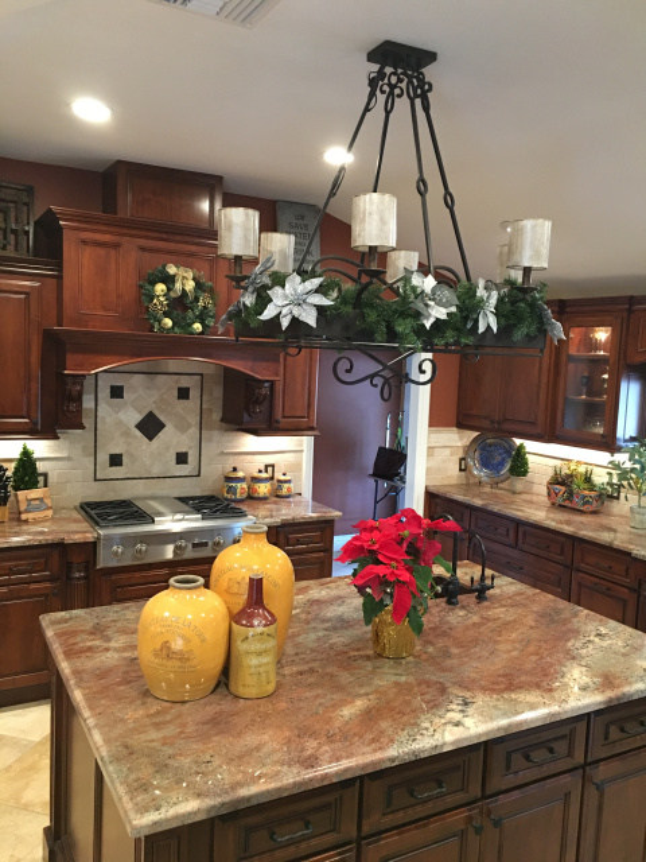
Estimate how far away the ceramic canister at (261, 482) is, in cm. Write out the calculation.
Edges: (260, 468), (260, 500)
Physical span ≈ 20.4 cm
Apparent span = 500 − 468 = 32 px
Focal length ≈ 710 px
Depth = focal length × physical span ÷ apparent span = 710 × 20.4 ÷ 32 = 452.6 cm
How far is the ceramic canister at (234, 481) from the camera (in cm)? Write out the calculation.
Edges: (235, 466), (235, 501)
Physical span ≈ 22.6 cm
Apparent span = 501 − 466 = 35 px
Depth = focal length × physical span ÷ apparent span = 710 × 22.6 ÷ 35 = 458.5 cm
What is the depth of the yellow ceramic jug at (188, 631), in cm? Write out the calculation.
Edges: (183, 574), (183, 702)
Physical span ≈ 33.9 cm
Apparent span = 702 − 574 = 128 px
Depth = focal length × physical span ÷ apparent span = 710 × 33.9 ÷ 128 = 188.0 cm
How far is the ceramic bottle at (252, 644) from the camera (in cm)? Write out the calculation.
Edges: (257, 574), (251, 699)
Physical span ≈ 33.9 cm
Apparent span = √((257 − 251)² + (699 − 574)²) = 125 px
Depth = focal length × physical span ÷ apparent span = 710 × 33.9 ÷ 125 = 192.6 cm
